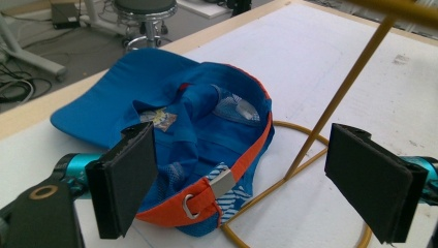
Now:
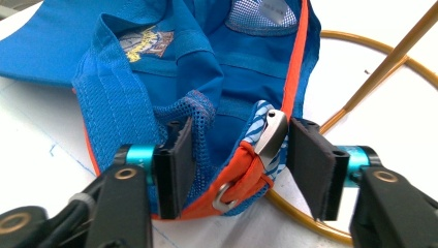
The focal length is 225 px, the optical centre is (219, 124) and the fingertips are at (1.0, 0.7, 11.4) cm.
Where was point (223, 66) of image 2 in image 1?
[206, 143]
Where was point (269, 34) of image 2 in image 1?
[240, 122]
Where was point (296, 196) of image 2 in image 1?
[246, 237]
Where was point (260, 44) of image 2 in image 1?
[233, 129]
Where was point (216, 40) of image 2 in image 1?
[205, 123]
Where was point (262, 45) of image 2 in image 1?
[234, 130]
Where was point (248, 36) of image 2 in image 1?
[226, 121]
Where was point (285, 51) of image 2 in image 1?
[248, 136]
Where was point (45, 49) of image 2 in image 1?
[93, 114]
